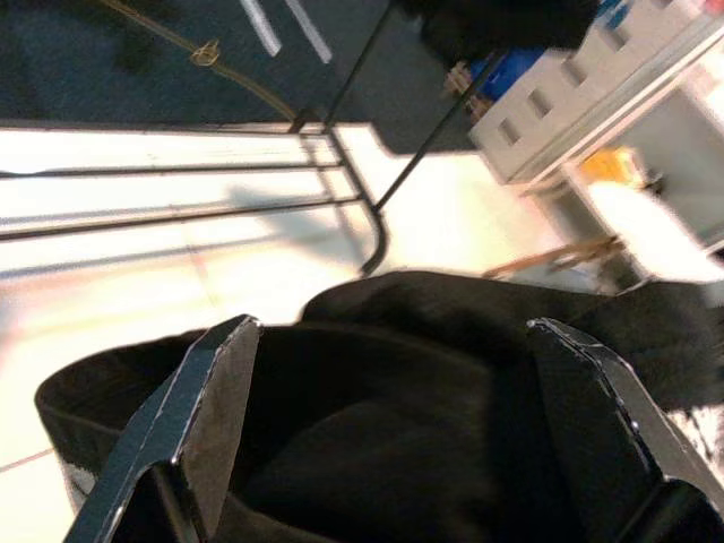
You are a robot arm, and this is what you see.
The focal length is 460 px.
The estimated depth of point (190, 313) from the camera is 89 centimeters.
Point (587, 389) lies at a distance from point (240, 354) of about 7 centimeters.
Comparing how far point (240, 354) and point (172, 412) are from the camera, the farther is point (240, 354).
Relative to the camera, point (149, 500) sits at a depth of 6 centimeters.
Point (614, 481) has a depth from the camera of 7 centimeters.
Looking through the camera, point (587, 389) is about 8 centimeters away.
